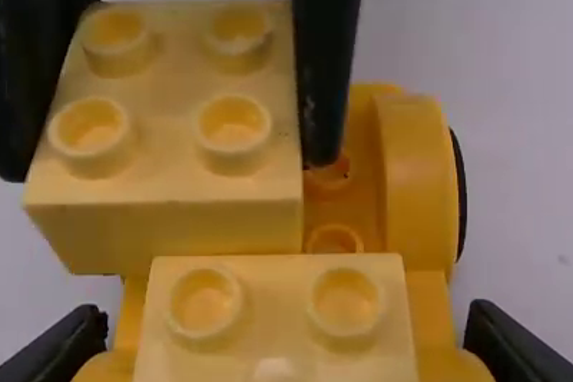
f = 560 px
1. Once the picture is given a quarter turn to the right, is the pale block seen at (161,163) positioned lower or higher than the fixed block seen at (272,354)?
Higher.
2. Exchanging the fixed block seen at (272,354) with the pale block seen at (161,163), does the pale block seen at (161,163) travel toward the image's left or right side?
Right.
